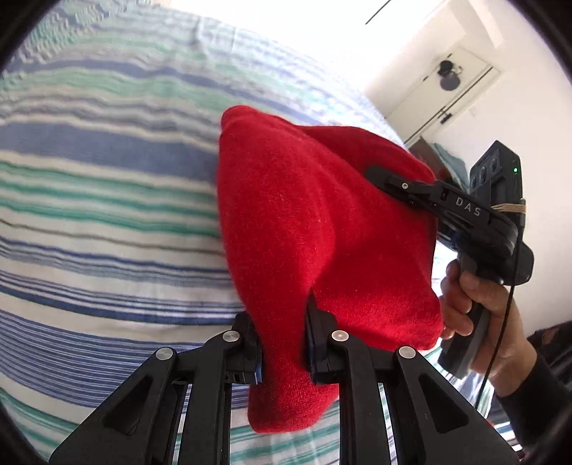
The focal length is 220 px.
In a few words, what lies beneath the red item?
A striped covering
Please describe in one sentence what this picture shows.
A black gripper grasps a piece of red cloth above a striped covering, while a person's hand holds a black handheld device at the right.
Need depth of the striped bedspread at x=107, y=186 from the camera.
The camera sees the striped bedspread at x=107, y=186 at a depth of 15.7 cm.
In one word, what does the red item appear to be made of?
Fabric
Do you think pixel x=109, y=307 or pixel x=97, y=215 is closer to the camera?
Comparing pixel x=109, y=307 and pixel x=97, y=215, the smaller distance from the camera belongs to pixel x=109, y=307.
